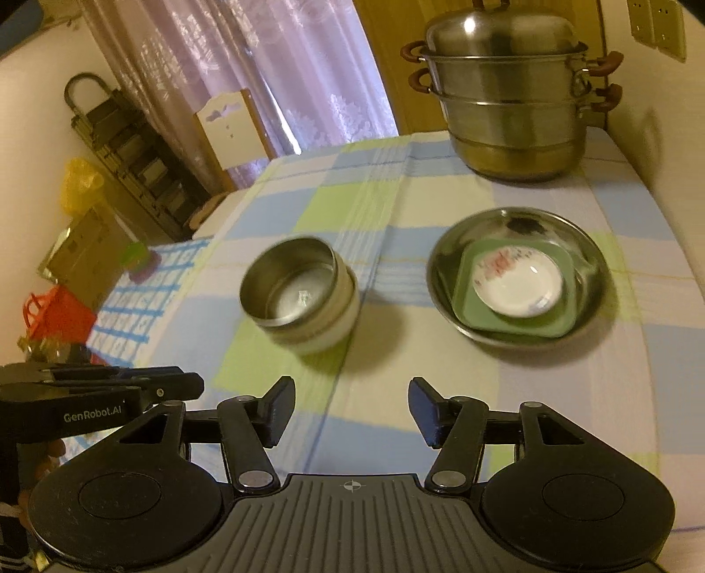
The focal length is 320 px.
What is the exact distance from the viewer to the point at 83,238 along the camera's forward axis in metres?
1.216

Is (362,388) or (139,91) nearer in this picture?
(362,388)

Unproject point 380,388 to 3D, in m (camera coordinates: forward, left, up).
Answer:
(0.336, -0.032, -0.089)

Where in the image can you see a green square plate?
[471,303]

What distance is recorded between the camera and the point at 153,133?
1.844 m

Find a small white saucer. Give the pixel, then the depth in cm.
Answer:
[518,287], 34.5 cm

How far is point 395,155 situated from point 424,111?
0.139 m

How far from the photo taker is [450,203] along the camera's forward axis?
0.488 m

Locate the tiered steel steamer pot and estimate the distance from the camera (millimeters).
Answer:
[506,102], 359 millimeters

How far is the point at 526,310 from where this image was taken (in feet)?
1.035

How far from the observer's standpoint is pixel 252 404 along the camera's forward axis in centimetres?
9.5

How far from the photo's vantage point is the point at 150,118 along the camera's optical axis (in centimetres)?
174.5

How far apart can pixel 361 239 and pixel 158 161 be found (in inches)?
88.32

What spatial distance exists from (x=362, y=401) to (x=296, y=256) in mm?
182

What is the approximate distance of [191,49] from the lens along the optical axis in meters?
1.276

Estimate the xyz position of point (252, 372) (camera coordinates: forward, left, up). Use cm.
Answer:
(40.4, 12.6, -8.8)

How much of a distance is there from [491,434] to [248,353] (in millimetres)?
392

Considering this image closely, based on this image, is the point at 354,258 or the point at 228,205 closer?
the point at 354,258

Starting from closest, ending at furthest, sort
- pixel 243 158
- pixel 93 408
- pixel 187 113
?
pixel 93 408
pixel 243 158
pixel 187 113

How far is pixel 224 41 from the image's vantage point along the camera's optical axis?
1217 mm

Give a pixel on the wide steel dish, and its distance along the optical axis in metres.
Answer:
(591,246), 0.303 metres
